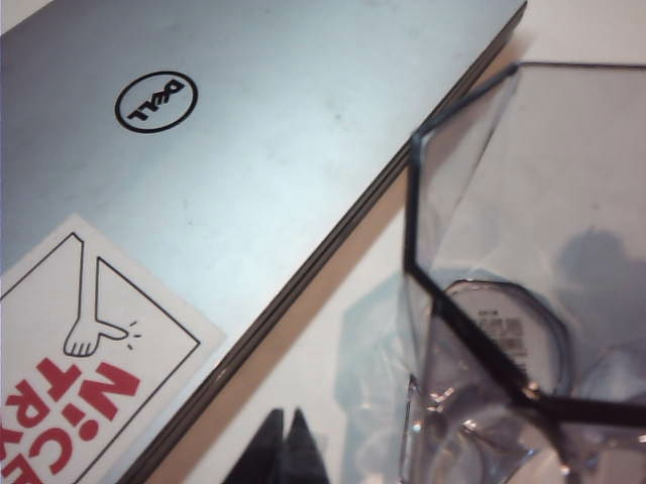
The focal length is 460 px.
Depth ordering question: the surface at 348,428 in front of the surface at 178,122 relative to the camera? Yes.
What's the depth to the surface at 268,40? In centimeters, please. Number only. 23.8
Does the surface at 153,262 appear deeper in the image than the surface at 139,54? No.
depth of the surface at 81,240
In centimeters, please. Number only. 18.9
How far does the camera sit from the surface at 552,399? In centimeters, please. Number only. 7.4
